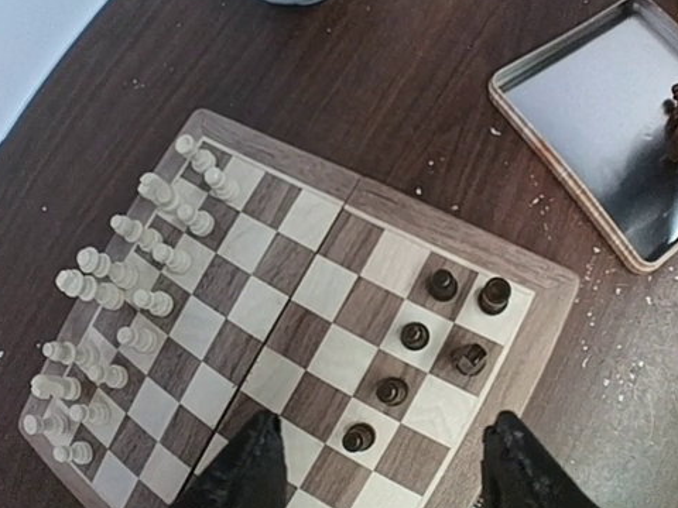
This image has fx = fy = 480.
<question>Estimate the left/right move needed to align the gripper with the metal tray at pixel column 584, row 98. [centimeters] No need to be exact.</question>
<answer>Right 14 centimeters</answer>
<question>What's the fingertip-to-target distance if the target is the board at pixel column 295, row 298, in centimeters? No need to be exact.</question>
<answer>Roughly 18 centimeters</answer>
<question>If we only count the gripper's forward direction, how far is the metal tray at pixel column 584, row 98 from the fingertips, in centimeters? No need to be exact.</question>
<answer>Roughly 25 centimeters</answer>
